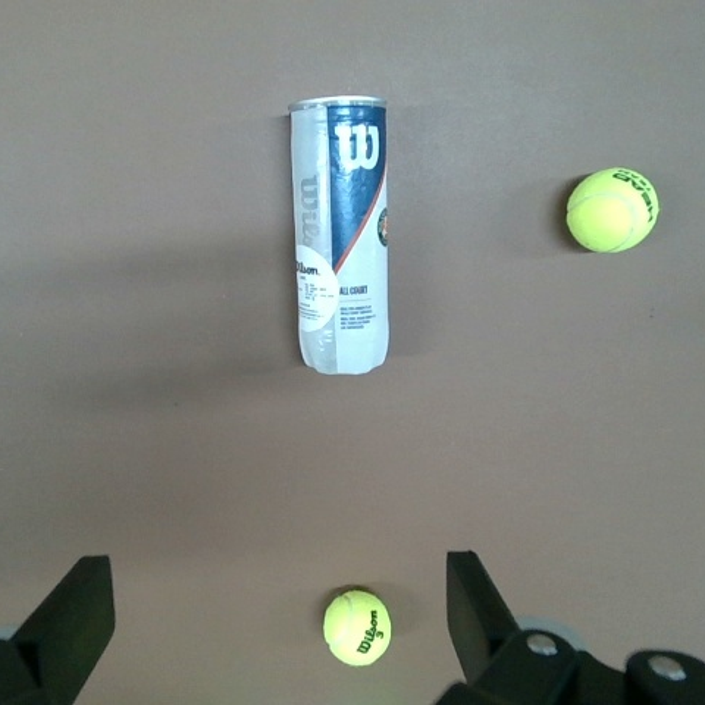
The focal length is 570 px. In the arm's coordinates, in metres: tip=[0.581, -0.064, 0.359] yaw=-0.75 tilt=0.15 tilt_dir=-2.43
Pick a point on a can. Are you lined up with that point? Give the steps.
Can: pixel (338, 132)
Where the gripper would land: (306, 328)
Offset right in the picture ~ 0.026 m
Offset up in the picture ~ 0.148 m
Picture right, in the arm's axes = (cos(yaw), sin(yaw)) = (cos(-0.75), sin(-0.75)) = (0.732, -0.682)
Picture up, in the arm's axes = (-sin(yaw), cos(yaw)) = (0.682, 0.732)
Move = offset right * picture right + offset up * picture up = 0.026 * (0.732, -0.682) + 0.148 * (0.682, 0.732) = (0.120, 0.091) m
Goal = tip + move = (0.581, -0.064) + (0.120, 0.091) = (0.701, 0.027) m
Distance to move = sqrt(0.120**2 + 0.091**2) = 0.151 m
Lined up (within 0.02 m)? 0.151 >= 0.02, so no
